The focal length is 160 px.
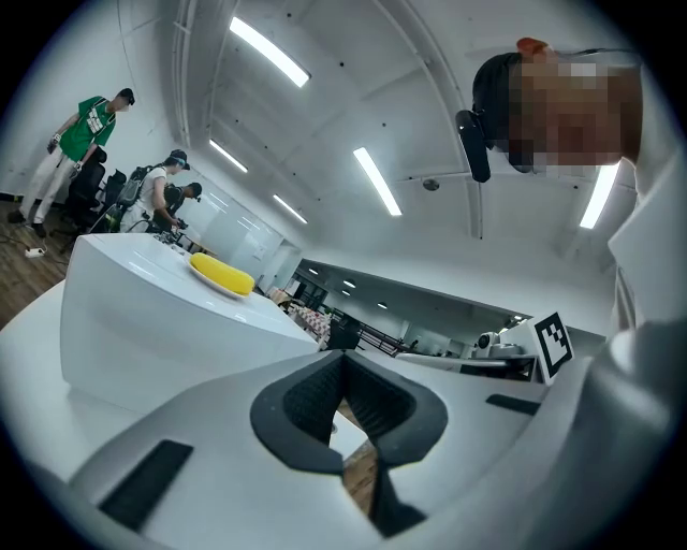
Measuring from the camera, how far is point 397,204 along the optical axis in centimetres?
224.7

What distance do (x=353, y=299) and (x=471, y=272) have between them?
4.492 metres

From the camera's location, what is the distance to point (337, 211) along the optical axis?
16.094ft

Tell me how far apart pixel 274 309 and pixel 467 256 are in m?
3.416

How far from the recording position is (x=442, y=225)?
314.3 centimetres

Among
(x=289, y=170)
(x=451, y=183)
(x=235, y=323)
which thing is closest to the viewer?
(x=235, y=323)

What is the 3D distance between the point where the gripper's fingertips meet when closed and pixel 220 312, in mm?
236

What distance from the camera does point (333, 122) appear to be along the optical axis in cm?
223.8

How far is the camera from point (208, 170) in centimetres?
353.3

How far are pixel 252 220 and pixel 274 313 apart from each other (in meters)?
5.225

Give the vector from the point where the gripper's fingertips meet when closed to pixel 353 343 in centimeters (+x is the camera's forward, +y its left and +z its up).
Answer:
(177.5, -14.5, -82.2)

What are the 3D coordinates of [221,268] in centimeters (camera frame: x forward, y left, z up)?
(30.6, 25.9, 0.8)

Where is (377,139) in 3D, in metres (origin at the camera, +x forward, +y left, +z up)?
(2.200, -0.595, 2.192)

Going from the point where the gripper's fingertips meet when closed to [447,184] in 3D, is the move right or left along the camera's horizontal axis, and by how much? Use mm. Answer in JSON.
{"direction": "right", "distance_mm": 1773}

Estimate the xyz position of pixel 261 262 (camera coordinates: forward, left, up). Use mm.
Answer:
(4912, 2572, 298)

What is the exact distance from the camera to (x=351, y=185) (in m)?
3.601

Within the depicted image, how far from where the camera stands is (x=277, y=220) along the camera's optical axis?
508.4 cm

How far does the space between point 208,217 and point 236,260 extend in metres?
1.525

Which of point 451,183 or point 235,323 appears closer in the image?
point 235,323

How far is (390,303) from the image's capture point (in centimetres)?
593.1

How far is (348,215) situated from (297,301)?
9.708ft

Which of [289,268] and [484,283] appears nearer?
[484,283]

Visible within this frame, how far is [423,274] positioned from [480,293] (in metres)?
1.126

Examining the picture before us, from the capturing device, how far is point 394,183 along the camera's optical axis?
224.2 centimetres

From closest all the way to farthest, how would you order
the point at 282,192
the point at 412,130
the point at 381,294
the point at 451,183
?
the point at 412,130
the point at 451,183
the point at 282,192
the point at 381,294

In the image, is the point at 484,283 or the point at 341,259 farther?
the point at 341,259

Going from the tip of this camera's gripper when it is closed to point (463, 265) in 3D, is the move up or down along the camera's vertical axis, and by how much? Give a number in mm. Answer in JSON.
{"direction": "up", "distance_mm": 167}
